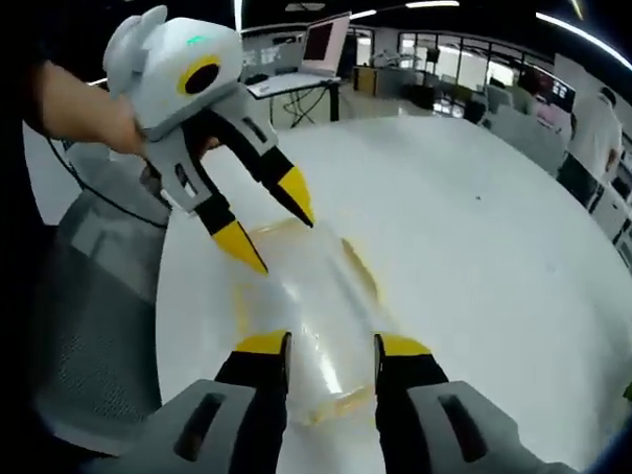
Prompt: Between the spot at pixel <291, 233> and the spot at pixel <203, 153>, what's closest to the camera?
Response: the spot at pixel <203, 153>

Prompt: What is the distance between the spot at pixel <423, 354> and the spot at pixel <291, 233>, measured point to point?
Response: 0.260 metres

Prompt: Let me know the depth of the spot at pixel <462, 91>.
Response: 3.255 metres

